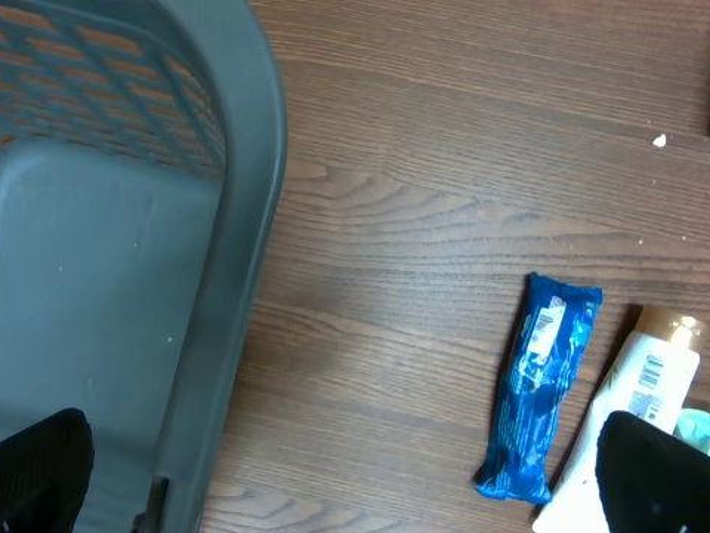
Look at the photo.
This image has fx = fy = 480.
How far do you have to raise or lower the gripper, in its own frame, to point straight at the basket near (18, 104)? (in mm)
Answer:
up by 31 mm
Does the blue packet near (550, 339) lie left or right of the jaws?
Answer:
right
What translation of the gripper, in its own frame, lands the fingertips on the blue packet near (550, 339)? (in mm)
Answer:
right by 170 mm, down by 147 mm and forward by 248 mm
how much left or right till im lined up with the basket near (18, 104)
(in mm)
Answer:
left by 213 mm
